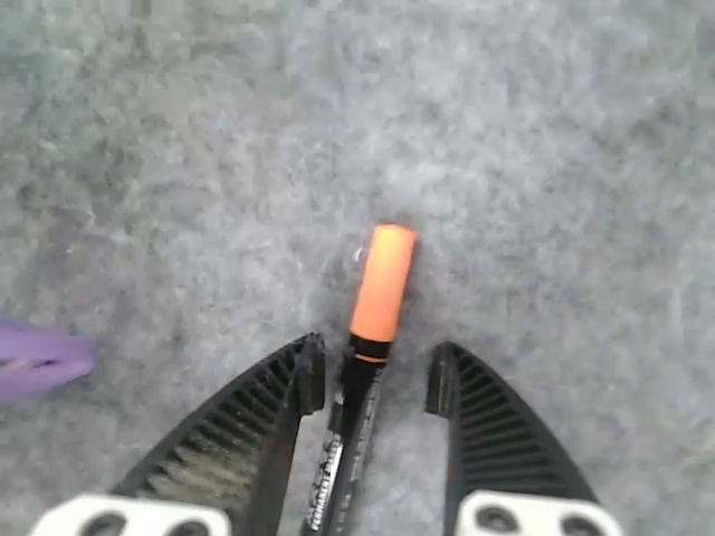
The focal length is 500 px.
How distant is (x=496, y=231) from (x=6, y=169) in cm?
12.0

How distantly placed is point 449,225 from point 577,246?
0.030 m

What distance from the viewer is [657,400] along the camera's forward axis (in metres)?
0.121

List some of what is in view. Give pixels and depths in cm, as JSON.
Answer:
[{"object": "orange-capped marker", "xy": [380, 285], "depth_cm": 11.4}]

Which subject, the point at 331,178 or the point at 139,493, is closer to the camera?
the point at 139,493

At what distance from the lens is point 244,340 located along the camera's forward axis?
0.125 m

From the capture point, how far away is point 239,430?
0.302 ft

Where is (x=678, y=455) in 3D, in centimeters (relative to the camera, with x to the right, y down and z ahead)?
(7.5, 4.5, 12.2)

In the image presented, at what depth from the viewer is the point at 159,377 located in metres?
0.127

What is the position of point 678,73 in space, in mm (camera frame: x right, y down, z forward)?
(69, -44, 113)

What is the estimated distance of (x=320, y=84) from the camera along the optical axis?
117 mm

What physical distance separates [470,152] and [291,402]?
69mm

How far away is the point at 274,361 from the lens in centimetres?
11.0

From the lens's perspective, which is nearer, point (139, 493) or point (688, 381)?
point (139, 493)

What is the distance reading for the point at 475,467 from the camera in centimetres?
8.6

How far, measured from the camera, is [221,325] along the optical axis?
125 mm

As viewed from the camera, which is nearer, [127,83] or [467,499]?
[467,499]

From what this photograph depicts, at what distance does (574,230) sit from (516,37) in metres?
0.046
